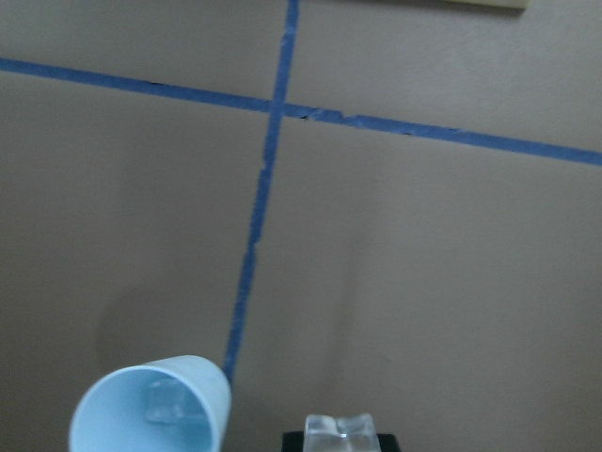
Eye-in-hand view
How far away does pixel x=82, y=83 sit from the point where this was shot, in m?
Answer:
Around 0.330 m
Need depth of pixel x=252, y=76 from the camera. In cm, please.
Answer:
Around 32.6 cm
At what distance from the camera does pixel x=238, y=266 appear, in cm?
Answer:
Around 31.2 cm
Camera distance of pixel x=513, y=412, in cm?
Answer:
Around 29.5 cm
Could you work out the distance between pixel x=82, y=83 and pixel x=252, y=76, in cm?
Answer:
Around 13.0 cm
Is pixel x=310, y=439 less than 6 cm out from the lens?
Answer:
Nope
